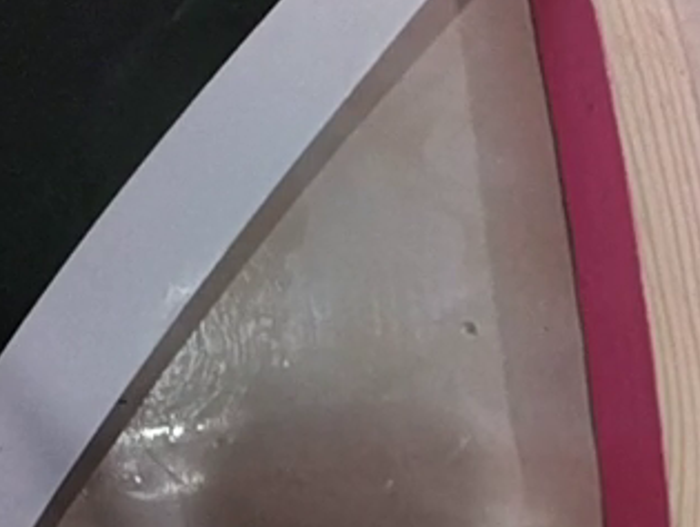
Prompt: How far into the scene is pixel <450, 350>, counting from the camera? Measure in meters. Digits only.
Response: 0.108

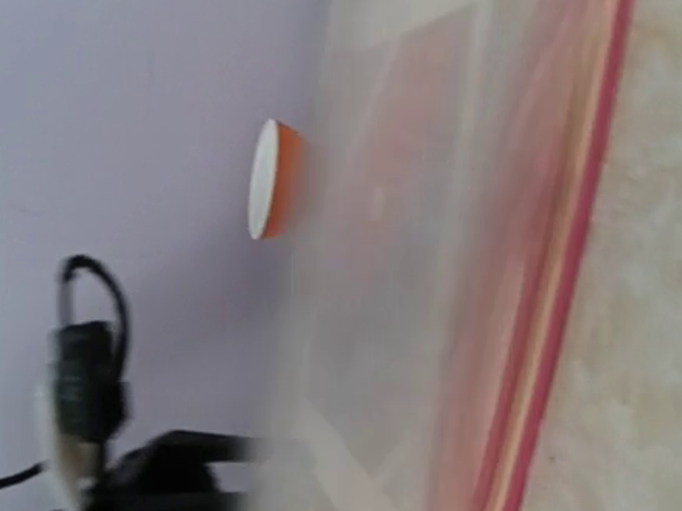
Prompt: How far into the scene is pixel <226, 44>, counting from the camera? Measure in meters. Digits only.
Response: 0.849

